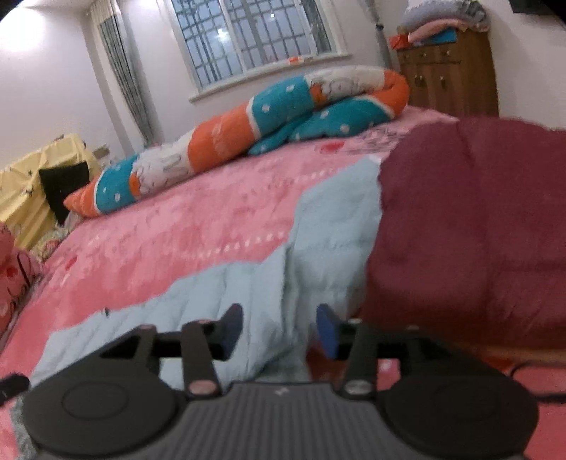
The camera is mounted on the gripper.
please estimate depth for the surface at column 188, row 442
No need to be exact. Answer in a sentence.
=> The depth is 4 cm.
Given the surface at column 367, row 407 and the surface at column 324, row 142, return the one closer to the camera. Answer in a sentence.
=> That's the surface at column 367, row 407.
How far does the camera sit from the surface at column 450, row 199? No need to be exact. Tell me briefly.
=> About 15 cm from the camera.
